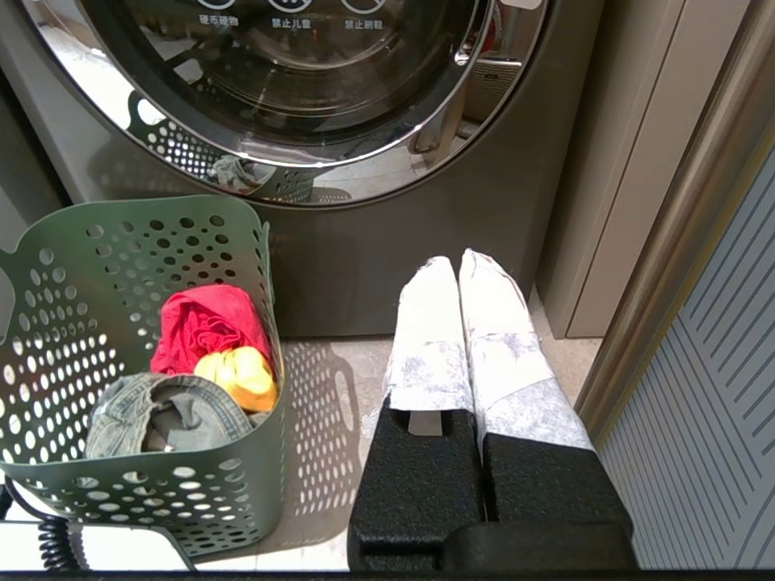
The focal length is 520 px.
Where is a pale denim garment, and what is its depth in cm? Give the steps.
Location: (162, 412)
Edges: (90, 417), (238, 406)
Apparent size = sqrt((238 - 90)^2 + (417 - 406)^2) = 148 px
Physical size ≈ 17.8 cm
Distance = focal length * physical size / apparent size = 520 * 17.8 / 148 = 62.5 cm
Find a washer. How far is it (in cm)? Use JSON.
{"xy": [370, 114], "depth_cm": 60.4}
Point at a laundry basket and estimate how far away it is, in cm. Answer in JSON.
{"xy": [108, 255], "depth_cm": 67.8}
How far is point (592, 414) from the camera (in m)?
0.478
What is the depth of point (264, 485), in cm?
52.6
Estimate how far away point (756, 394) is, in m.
0.308
